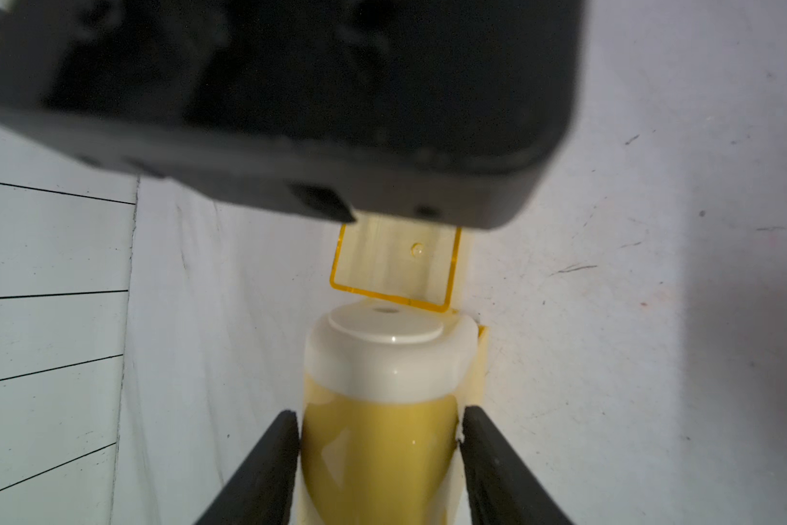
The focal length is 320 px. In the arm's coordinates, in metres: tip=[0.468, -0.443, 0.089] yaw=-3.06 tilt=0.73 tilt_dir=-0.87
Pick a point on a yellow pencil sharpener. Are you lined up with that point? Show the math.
Yellow pencil sharpener: at (380, 448)
Where the gripper would land if lowered straight down: (361, 419)
Error right in the image ≈ 0.014 m
Error up in the image ≈ 0.004 m
Image right, in the arm's axes = (cos(yaw), sin(yaw)) = (cos(-3.06), sin(-3.06)) = (-0.997, -0.082)
Image up, in the arm's axes = (-sin(yaw), cos(yaw)) = (0.082, -0.997)
Move = error right × image right + error up × image up = 0.014 × (-0.997, -0.082) + 0.004 × (0.082, -0.997) = (-0.014, -0.005) m
Target = tip + move = (0.468, -0.443) + (-0.014, -0.005) = (0.454, -0.448) m
Length of the move = √((-0.014)² + (-0.005)²) = 0.015 m
Lined up (within 0.02 m)? 0.015 < 0.02, so yes
